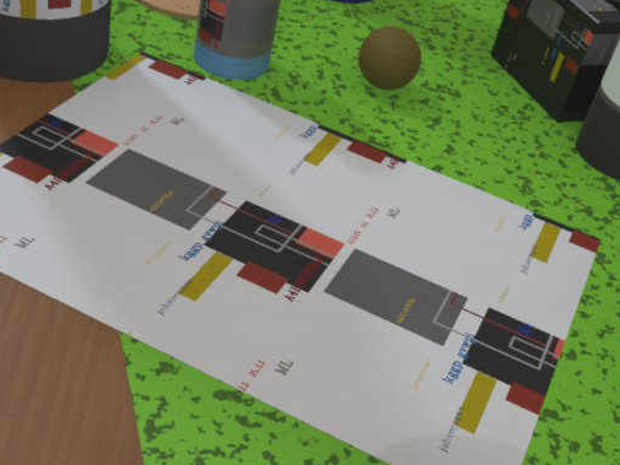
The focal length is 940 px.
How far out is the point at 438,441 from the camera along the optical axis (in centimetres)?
38.3

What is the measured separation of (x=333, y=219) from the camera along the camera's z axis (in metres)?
0.486

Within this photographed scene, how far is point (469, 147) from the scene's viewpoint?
56.7 cm

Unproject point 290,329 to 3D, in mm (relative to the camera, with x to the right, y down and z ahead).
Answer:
(-9, 43, 417)

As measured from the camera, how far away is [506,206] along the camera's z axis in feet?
1.722

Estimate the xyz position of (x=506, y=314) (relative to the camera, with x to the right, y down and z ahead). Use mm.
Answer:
(95, 40, 452)

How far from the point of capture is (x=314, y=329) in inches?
16.52

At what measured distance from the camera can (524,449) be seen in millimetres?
388

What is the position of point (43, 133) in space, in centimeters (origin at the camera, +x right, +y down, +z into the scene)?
(-14.2, -5.3, 49.7)

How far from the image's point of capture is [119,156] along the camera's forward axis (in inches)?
19.43

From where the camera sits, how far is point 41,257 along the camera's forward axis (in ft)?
1.387

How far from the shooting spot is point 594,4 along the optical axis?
589 millimetres

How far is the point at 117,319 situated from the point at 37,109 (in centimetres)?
16.7
